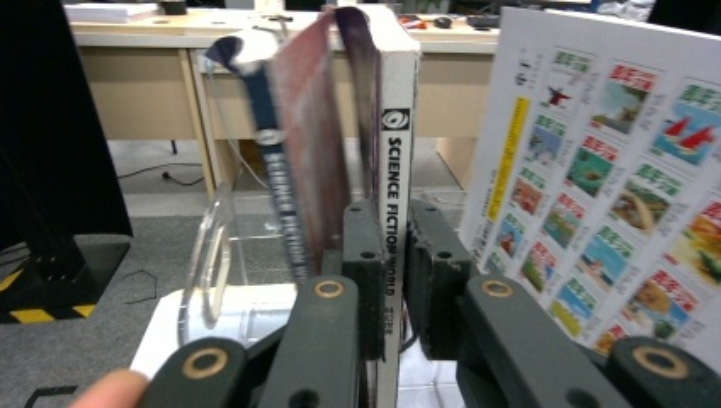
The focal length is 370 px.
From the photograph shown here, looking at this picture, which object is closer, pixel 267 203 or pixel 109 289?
pixel 109 289

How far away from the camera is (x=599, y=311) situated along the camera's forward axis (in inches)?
7.53

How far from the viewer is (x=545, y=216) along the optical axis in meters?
0.229

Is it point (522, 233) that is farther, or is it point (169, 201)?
point (169, 201)

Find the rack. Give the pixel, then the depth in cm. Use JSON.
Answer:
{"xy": [208, 255], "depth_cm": 21.8}

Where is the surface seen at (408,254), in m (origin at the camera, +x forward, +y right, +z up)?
(0.091, 0.012, -0.012)

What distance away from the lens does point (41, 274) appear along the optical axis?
1.205m

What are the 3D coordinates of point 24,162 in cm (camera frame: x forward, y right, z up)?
(102.9, -94.2, 11.9)

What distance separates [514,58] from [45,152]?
130.0cm

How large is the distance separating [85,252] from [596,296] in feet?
5.279

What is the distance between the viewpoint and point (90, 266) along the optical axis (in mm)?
1282

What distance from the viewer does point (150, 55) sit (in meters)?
1.264

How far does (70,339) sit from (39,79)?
2.374ft

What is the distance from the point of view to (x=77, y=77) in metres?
0.950

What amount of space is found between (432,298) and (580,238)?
0.544 feet

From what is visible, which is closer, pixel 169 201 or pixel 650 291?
pixel 650 291

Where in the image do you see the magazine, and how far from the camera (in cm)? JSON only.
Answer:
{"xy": [391, 160], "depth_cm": 7.9}

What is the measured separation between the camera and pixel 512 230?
259 millimetres

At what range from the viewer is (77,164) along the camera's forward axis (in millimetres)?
1084
